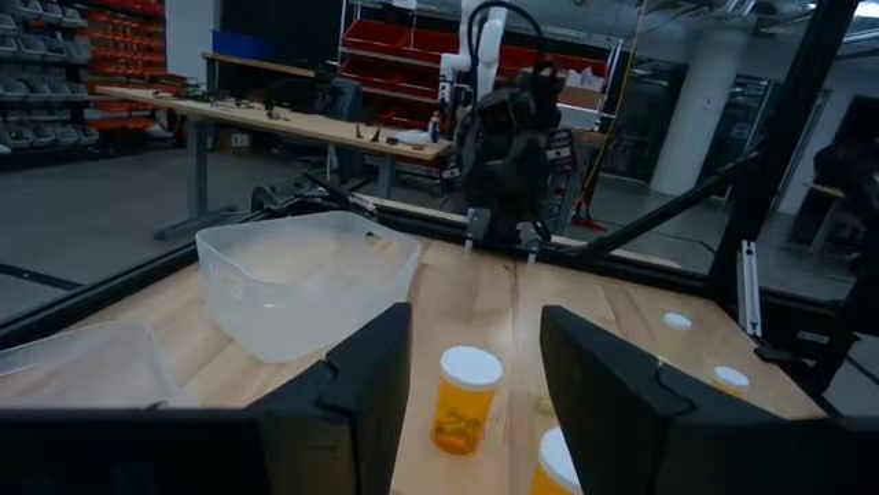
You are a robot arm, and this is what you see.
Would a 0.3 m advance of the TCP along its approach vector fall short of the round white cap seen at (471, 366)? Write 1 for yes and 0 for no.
0
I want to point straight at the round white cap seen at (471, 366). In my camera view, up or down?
down
